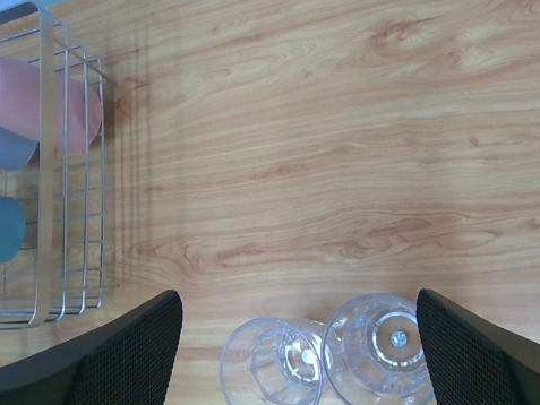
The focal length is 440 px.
**Question:** Is the pink cup near (x=1, y=86) at a distance of less than 0.51 metres from the tips of the gripper fingers?
**Answer:** yes

